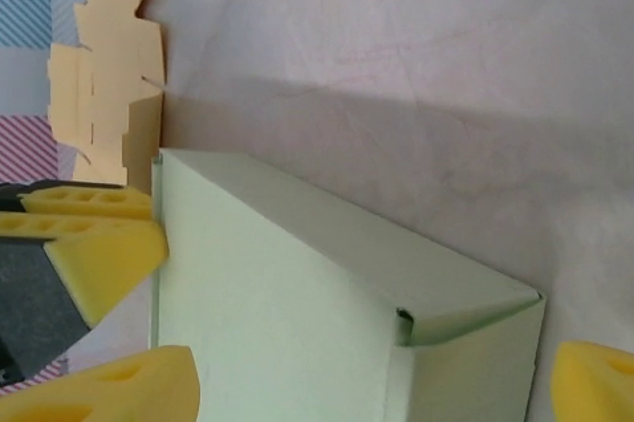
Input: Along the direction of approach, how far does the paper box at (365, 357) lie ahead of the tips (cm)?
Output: around 1.0 centimetres
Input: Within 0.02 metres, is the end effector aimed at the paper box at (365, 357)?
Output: yes
